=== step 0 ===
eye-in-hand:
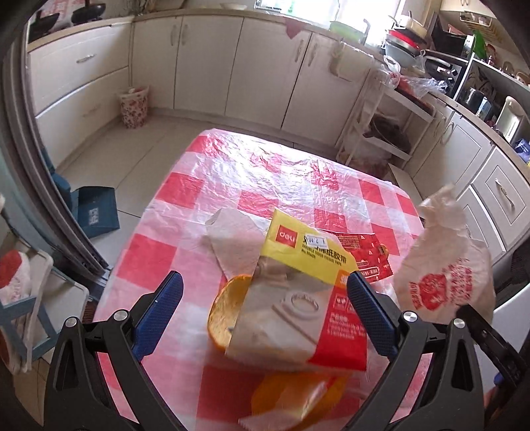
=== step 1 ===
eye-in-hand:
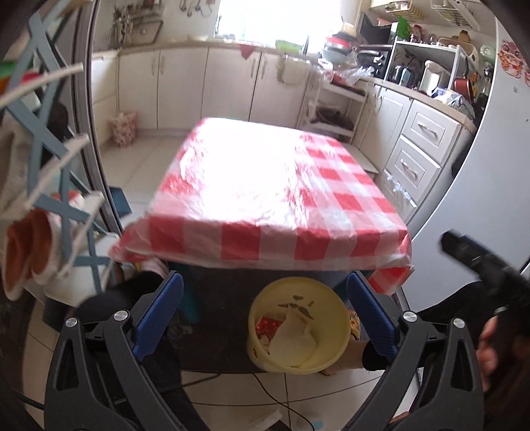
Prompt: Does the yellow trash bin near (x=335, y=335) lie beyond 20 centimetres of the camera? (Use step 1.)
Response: yep

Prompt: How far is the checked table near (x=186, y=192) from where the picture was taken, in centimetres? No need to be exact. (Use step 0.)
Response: The depth is 25 centimetres.

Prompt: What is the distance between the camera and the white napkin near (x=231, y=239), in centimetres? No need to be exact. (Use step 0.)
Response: The depth is 22 centimetres.

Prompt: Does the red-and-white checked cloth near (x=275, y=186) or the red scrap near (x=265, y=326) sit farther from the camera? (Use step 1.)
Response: The red scrap.

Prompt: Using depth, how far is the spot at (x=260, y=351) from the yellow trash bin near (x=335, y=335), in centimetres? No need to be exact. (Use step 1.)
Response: ~20 centimetres

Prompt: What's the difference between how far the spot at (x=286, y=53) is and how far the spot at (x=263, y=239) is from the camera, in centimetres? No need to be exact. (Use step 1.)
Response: Estimated 77 centimetres.

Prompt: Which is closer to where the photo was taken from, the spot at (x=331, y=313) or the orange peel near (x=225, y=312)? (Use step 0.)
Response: I'd say the spot at (x=331, y=313).

